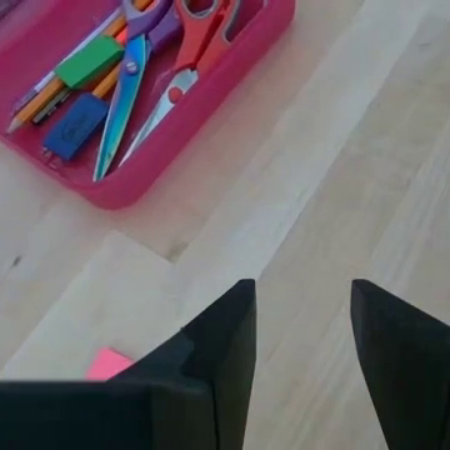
What's the span of the small blue eraser at x=74, y=129 along its longest direction?
About 4.8 centimeters.
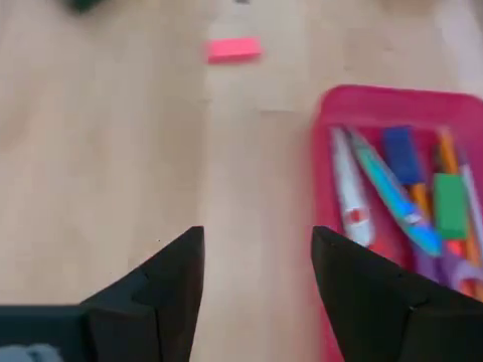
What's the span of the green eraser at x=451, y=200 along its longest direction?
About 4.9 centimeters.
